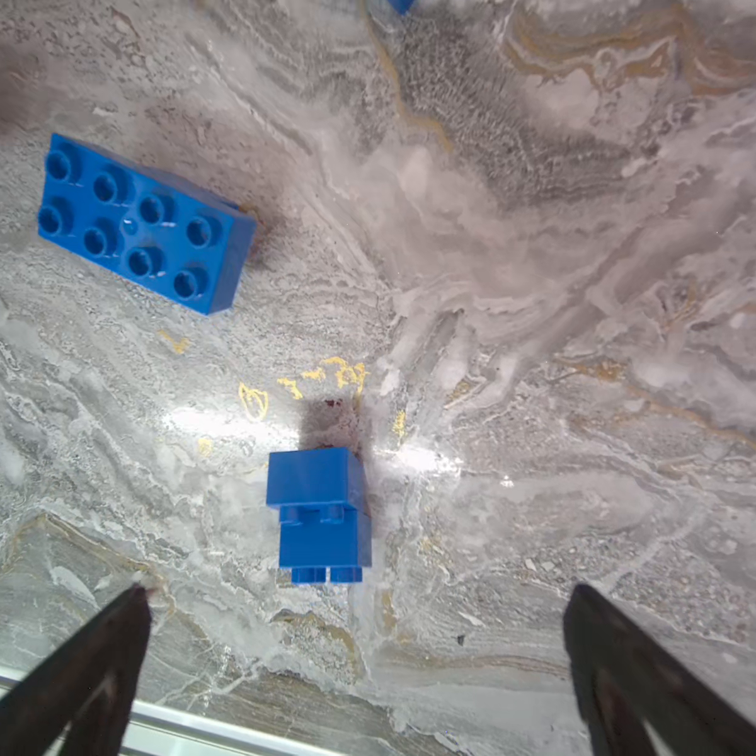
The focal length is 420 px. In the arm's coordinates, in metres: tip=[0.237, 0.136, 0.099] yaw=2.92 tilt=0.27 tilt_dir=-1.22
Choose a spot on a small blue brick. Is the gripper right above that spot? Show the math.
Small blue brick: pixel (314, 481)
Going straight down, the gripper lands at: (386, 442)
Offset right in the image ≈ -0.025 m
Offset up in the image ≈ -0.005 m
Image right, in the arm's axes = (cos(yaw), sin(yaw)) = (cos(2.92), sin(2.92)) = (-0.976, 0.220)
Image up, in the arm's axes = (-sin(yaw), cos(yaw)) = (-0.220, -0.976)
Move = offset right × image right + offset up × image up = -0.025 × (-0.976, 0.220) + (-0.005) × (-0.220, -0.976) = (0.026, -0.001) m
New position = tip + move = (0.237, 0.136) + (0.026, -0.001) = (0.263, 0.135) m
Distance to move = √(0.026² + (-0.001)²) = 0.026 m
Lined up (within 0.02 m)? 0.026 ≥ 0.02, so no
